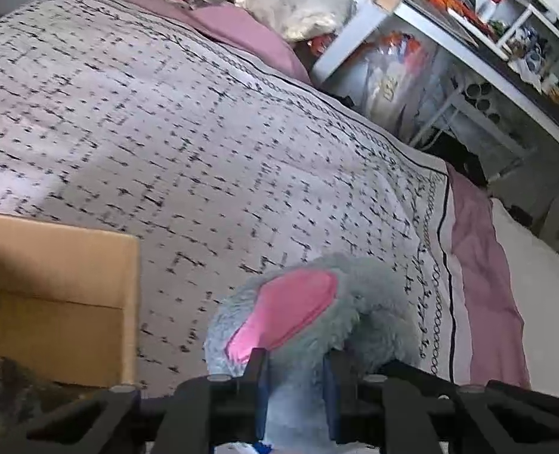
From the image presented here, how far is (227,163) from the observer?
0.52m

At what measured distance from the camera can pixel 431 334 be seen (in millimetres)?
492

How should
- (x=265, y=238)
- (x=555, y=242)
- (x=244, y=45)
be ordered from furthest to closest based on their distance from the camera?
(x=555, y=242) > (x=244, y=45) > (x=265, y=238)

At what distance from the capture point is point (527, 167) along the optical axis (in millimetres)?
1212

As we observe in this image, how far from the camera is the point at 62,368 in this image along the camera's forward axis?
0.933ft

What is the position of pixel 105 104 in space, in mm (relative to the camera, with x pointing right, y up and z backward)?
(-210, 150, -496)

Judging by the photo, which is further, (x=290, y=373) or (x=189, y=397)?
(x=290, y=373)

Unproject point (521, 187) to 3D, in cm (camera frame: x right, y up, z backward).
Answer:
(74.7, 13.1, -123.2)

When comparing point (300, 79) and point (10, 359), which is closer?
point (10, 359)

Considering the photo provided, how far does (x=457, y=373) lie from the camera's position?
47.6 cm

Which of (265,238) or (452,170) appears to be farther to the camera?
(452,170)

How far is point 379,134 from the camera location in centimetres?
73.6

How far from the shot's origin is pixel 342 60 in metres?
0.85

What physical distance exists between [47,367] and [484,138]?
49.21 inches

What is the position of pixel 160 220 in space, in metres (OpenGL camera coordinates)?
(-0.114, 0.007, -0.416)

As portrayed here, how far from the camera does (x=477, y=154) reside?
124.7 centimetres

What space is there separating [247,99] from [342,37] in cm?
28.7

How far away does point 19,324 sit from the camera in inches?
11.38

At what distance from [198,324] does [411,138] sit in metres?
0.92

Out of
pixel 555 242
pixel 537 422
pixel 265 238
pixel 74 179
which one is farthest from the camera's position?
pixel 555 242

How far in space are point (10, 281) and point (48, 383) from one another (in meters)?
0.09

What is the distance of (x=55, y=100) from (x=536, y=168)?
1.32m

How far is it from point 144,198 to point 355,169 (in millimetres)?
332
